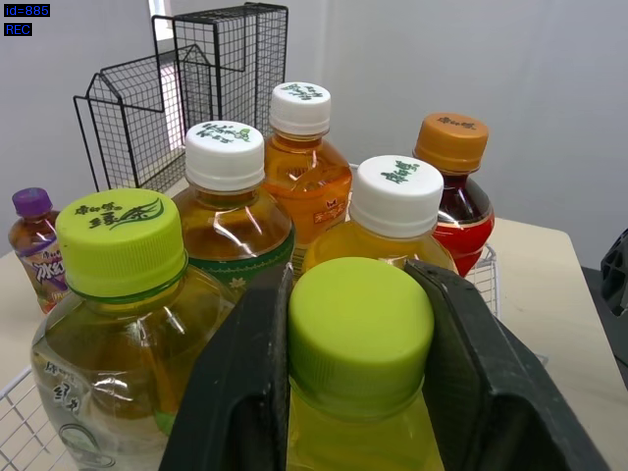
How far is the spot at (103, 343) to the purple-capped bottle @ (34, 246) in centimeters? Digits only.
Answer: 34.5
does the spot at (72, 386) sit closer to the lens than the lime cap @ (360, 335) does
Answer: No.
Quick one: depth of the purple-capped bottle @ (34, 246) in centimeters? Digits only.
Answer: 37.8
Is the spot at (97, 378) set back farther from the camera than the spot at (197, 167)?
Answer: No.
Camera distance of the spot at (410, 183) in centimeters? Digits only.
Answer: 11.9
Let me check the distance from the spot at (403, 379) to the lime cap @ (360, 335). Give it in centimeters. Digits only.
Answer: 1.2
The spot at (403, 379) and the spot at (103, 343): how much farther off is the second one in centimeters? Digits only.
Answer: 3.6
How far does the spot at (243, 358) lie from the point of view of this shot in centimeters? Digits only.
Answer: 6.1
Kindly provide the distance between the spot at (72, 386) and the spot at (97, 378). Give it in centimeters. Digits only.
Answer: 1.0
